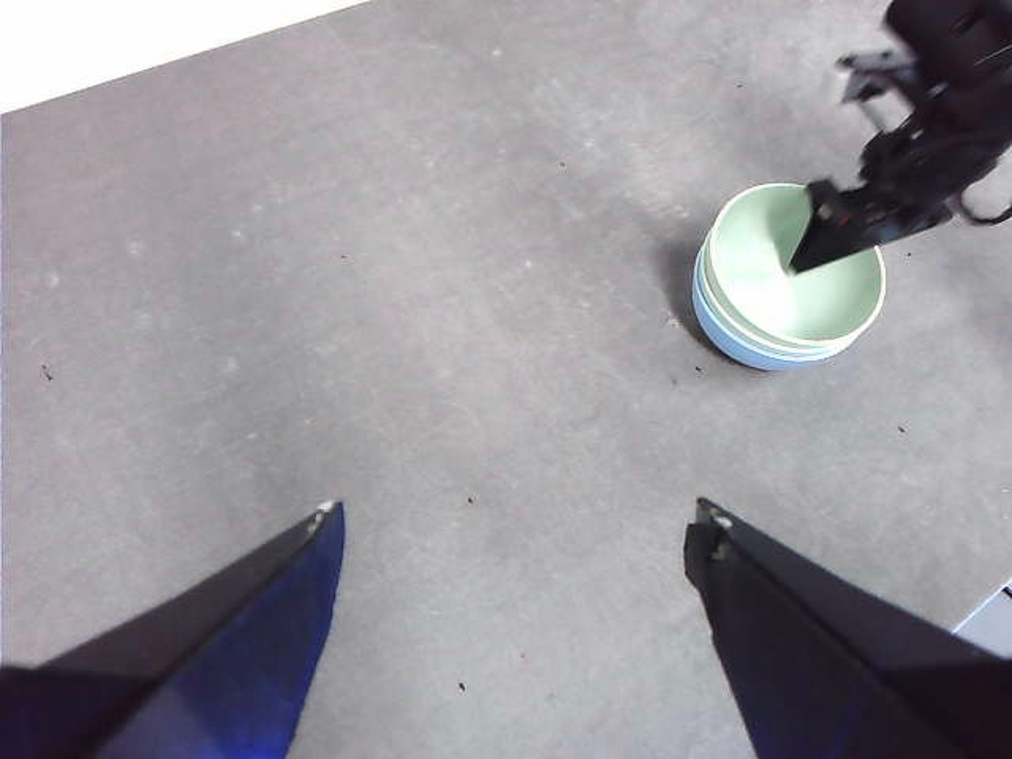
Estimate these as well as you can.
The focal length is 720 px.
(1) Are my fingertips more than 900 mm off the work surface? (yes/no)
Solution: No.
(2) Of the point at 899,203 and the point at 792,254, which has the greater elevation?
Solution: point at 899,203
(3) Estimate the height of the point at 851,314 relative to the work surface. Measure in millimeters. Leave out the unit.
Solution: 63
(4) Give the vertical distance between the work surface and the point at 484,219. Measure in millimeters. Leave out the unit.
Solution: 0
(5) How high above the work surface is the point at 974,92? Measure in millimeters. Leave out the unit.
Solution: 252
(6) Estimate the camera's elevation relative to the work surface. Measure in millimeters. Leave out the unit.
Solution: 495
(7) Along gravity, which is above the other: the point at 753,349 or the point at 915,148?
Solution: point at 915,148
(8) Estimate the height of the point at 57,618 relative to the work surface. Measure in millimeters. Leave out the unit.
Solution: 0
